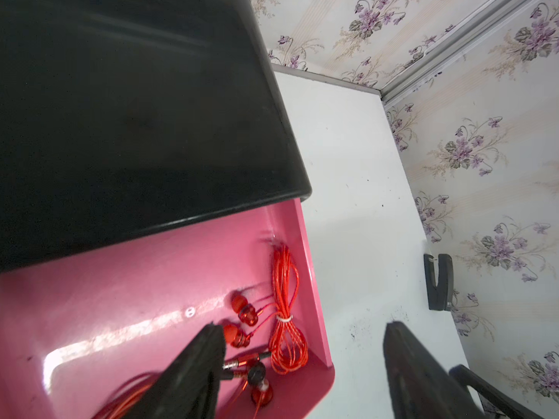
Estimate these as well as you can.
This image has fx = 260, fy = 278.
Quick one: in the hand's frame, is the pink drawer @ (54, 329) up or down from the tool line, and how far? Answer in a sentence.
The TCP, moving up or down in the gripper's frame to center on the pink drawer @ (54, 329), needs to go 0.027m down.
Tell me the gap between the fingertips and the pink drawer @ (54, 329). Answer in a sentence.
The distance from the fingertips to the pink drawer is 0.128m.
